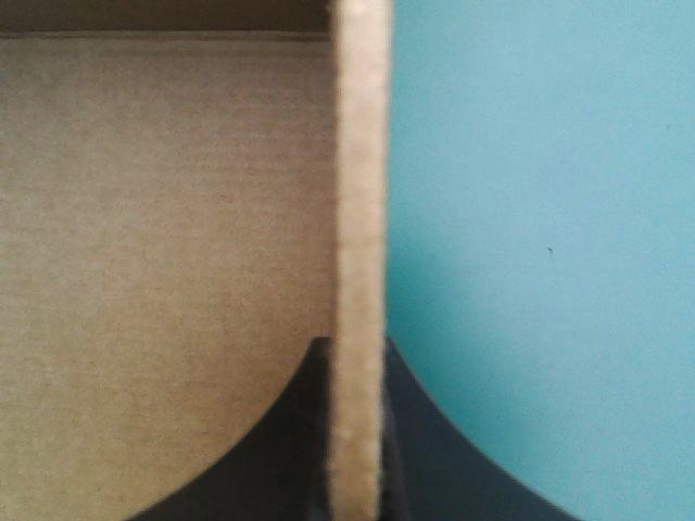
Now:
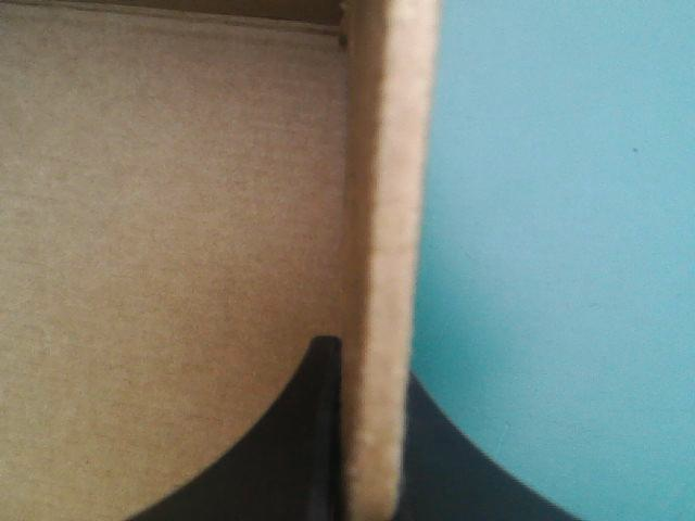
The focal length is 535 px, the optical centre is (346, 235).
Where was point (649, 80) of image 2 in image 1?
[564, 196]
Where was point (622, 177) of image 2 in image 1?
[543, 271]
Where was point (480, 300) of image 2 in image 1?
[428, 366]
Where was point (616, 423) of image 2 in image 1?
[537, 478]
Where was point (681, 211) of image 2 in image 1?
[590, 300]
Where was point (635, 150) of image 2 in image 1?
[553, 250]
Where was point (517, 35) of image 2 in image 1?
[462, 159]
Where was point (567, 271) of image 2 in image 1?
[498, 346]
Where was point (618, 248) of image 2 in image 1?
[539, 328]
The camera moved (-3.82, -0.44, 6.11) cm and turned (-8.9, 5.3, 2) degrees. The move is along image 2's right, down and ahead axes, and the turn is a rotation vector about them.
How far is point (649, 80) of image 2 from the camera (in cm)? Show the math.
Same point in image 1: (564, 196)
Lens distortion: small
Corrected for the turn = (564, 196) rotated by (8.9, -5.3, -2) degrees = (510, 107)
Parallax in x = 510 - 649 = -139 px
Pixels from centre = 510 - 346 = 164 px
Depth = (focal length · move right - pixels from centre · move ahead) / parallax = (535 · (-3.82) - 164 · 6.11) / (-139) = (-2043.7 - 1002.04) / (-139) = -3045.74 / (-139) = 21.9 cm
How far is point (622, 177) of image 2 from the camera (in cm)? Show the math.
Same point in image 1: (543, 271)
Lens distortion: small
Corrected for the turn = (543, 271) rotated by (8.9, -5.3, -2) degrees = (489, 182)
Parallax in x = 489 - 622 = -133 px
Pixels from centre = 489 - 346 = 143 px
Depth = (focal length · move right - pixels from centre · move ahead) / parallax = (535 · (-3.82) - 143 · 6.11) / (-133) = (-2043.7 - 873.73) / (-133) = -2917.43 / (-133) = 21.9 cm
